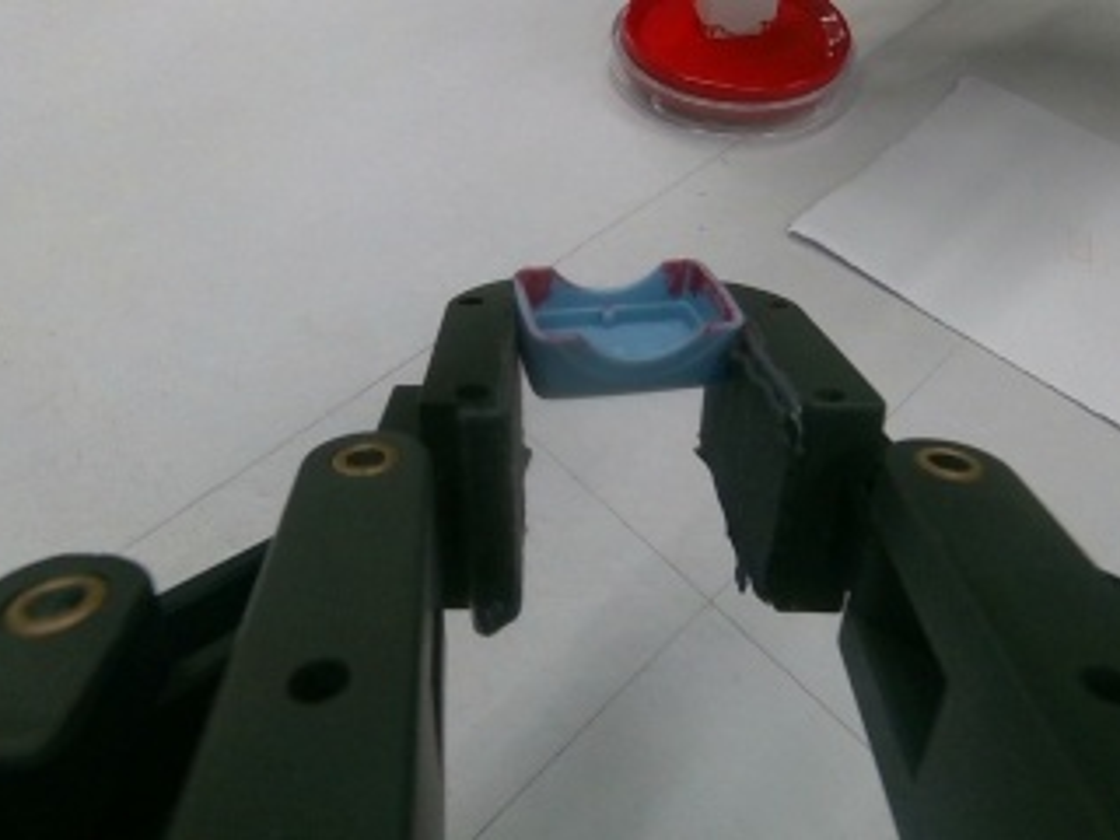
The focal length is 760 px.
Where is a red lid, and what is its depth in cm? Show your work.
Position in the image: (778, 64)
Endpoints: (628, 50), (848, 50)
Size in pixels = 848 - 628 = 220 px
Physical size: about 7.2 cm
Depth = focal length * physical size / size in pixels = 760 * 7.2 / 220 = 24.9 cm
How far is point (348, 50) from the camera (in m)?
0.266
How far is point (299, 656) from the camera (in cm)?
5.5
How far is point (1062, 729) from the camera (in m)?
0.049
